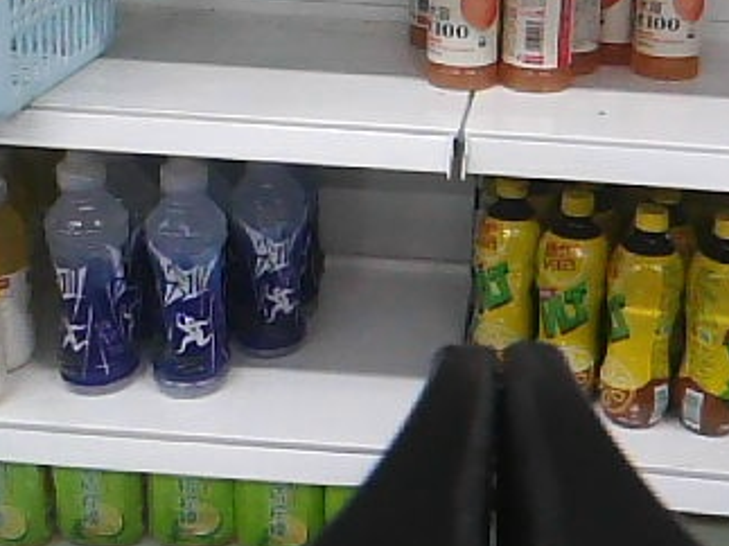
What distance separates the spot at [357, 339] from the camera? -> about 1173mm
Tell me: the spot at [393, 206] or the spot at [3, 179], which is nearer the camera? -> the spot at [3, 179]
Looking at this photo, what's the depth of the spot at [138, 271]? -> about 1084mm
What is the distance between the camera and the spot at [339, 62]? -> about 1027mm
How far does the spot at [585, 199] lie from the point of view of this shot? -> about 978mm
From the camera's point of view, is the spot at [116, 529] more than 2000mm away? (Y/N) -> N
